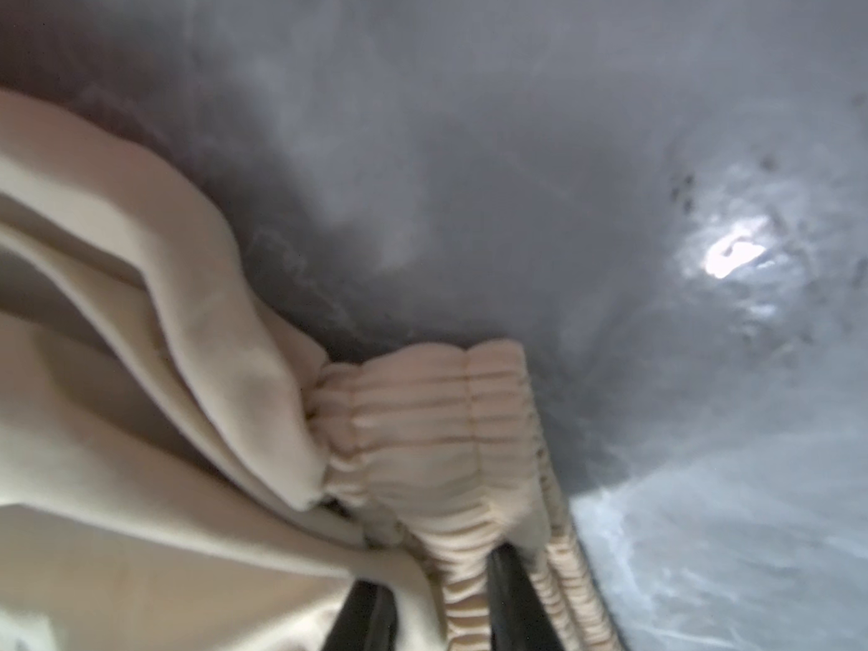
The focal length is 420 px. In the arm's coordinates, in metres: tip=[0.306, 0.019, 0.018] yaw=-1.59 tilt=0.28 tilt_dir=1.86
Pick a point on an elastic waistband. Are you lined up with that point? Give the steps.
Elastic waistband: at (430, 418)
Where the gripper would land: (435, 552)
Offset right in the image ≈ -0.001 m
Offset up in the image ≈ 0.040 m
Image right, in the arm's axes = (cos(yaw), sin(yaw)) = (cos(-1.59), sin(-1.59)) = (-0.019, -1.000)
Image up, in the arm's axes = (-sin(yaw), cos(yaw)) = (1.000, -0.019)
Move = offset right × image right + offset up × image up = -0.001 × (-0.019, -1.000) + 0.040 × (1.000, -0.019) = (0.040, 0.000) m
New position = tip + move = (0.306, 0.019) + (0.040, 0.000) = (0.346, 0.019) m
Distance to move = √(0.040² + 0.000²) = 0.040 m
Lined up (within 0.02 m)? 0.040 ≥ 0.02, so no
